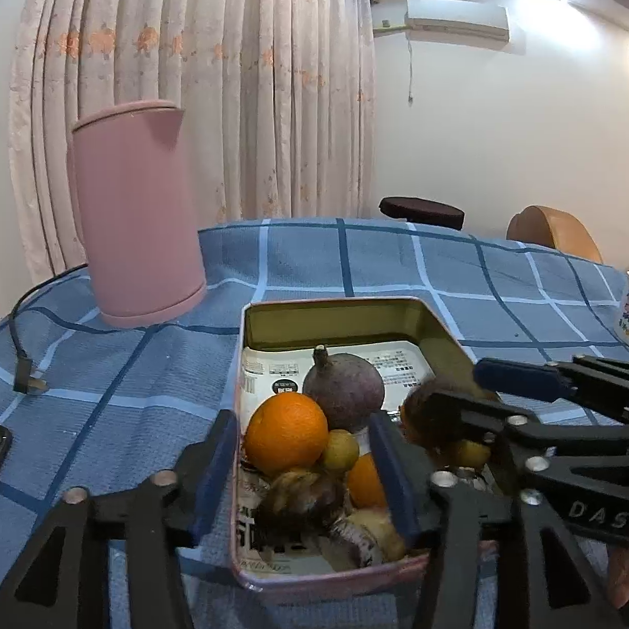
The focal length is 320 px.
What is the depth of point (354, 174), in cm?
209.3
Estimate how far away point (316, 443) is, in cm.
15.3
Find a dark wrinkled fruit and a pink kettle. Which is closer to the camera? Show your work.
Dark wrinkled fruit: at (344, 384), depth ≈ 17.2 cm
Pink kettle: at (128, 173), depth ≈ 22.7 cm
Compare the depths: 17.2 < 22.7
Answer: dark wrinkled fruit
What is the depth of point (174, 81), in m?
0.746
